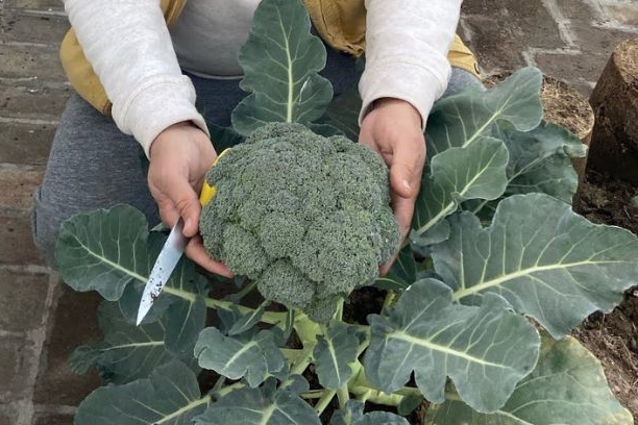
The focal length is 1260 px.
will need to grip the broccoli floret, how wide is it
A. 0.11 m
B. 0.32 m
C. 0.53 m
D. 0.19 m
Answer:
D. 0.19 m
width of the knife?
A. 0.02 m
B. 0.03 m
Answer:
A. 0.02 m
